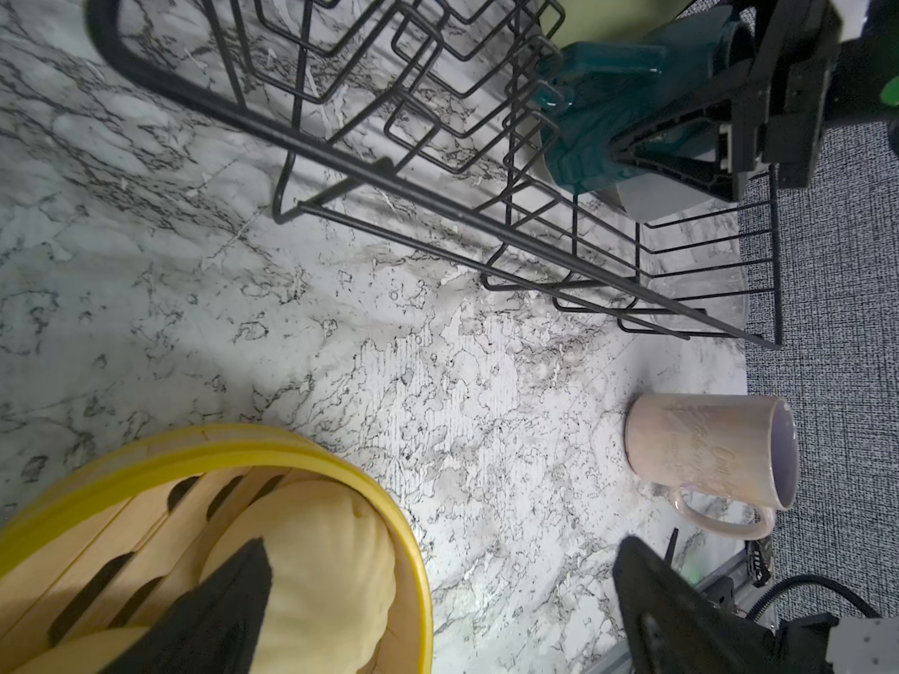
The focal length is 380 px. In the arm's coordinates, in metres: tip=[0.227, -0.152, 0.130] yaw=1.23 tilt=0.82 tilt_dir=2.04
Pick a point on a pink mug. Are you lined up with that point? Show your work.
Pink mug: pixel (717, 445)
Spot straight below the gripper: (326, 496)
Gap right in the image ≈ 0.321 m
Gap up in the image ≈ -0.005 m (measured in the arm's xy plane; from this camera angle, the point appears above the landing spot)
Image right, in the arm's axes = (cos(yaw), sin(yaw)) = (cos(1.23), sin(1.23)) = (0.334, 0.942)
Image up, in the arm's axes = (-sin(yaw), cos(yaw)) = (-0.942, 0.334)
Move = gap right × image right + gap up × image up = 0.321 × (0.334, 0.942) + (-0.005) × (-0.942, 0.334) = (0.112, 0.301) m
Goal = tip + move = (0.227, -0.152) + (0.112, 0.301) = (0.339, 0.149) m
Length of the move = √(0.112² + 0.301²) = 0.321 m
Lined up (within 0.02 m)? 0.321 ≥ 0.02, so no
